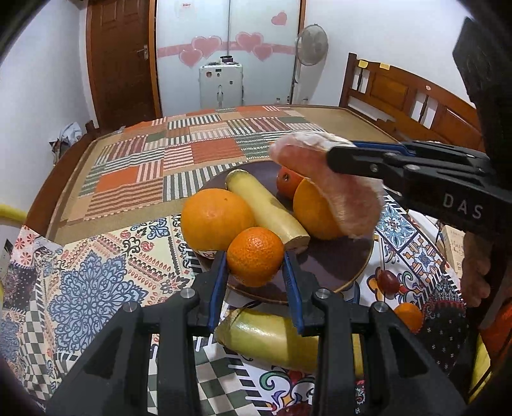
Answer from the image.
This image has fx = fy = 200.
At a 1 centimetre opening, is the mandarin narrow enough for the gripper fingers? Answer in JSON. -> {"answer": false}
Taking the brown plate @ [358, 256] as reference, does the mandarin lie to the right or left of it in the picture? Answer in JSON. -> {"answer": "left"}
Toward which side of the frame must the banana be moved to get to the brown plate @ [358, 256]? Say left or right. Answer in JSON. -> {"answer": "right"}
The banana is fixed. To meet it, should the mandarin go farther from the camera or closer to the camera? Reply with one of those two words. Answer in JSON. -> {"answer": "farther"}
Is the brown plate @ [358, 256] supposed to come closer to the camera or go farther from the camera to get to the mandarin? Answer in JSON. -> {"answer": "closer"}
